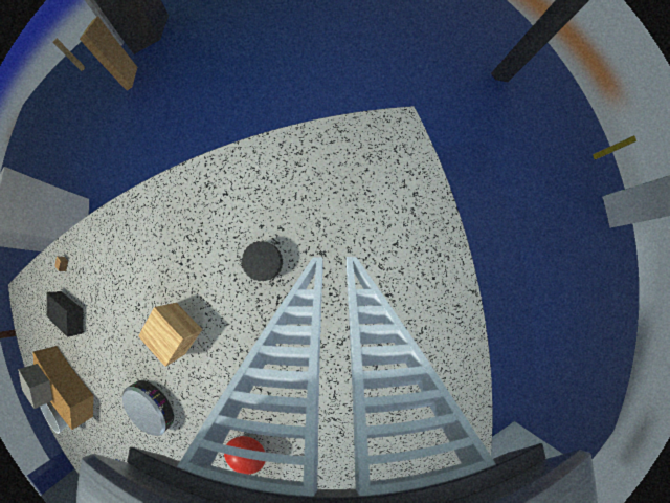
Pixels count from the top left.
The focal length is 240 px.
From the viewpoint, the spot at <544, 288> is farther than the block near <169, 332> by approximately 89.2cm.
Given the can near <148, 408> and the spot at <451, 27>, the farther one from the lens is the spot at <451, 27>.
The ball near <241, 462> lies at roughly 19.1cm from the camera.
